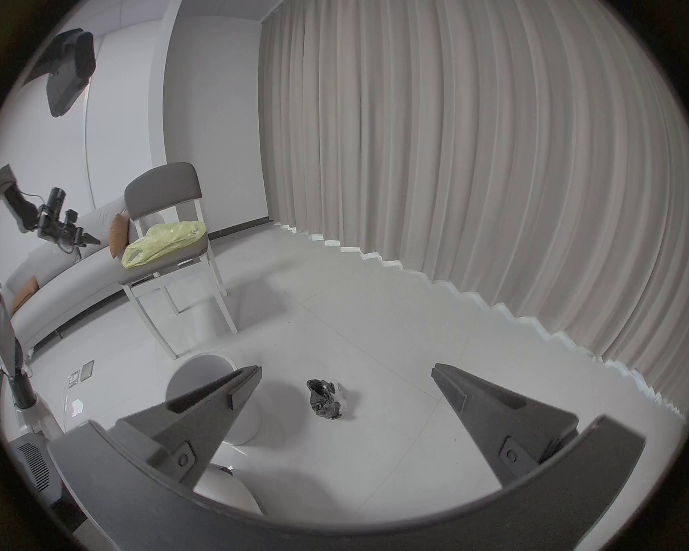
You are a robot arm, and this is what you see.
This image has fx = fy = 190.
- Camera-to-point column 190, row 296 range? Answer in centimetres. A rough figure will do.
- 103 cm
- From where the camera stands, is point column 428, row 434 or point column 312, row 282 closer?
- point column 428, row 434
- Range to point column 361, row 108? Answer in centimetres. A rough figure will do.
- 101 cm
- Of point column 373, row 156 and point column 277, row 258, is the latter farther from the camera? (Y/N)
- Y
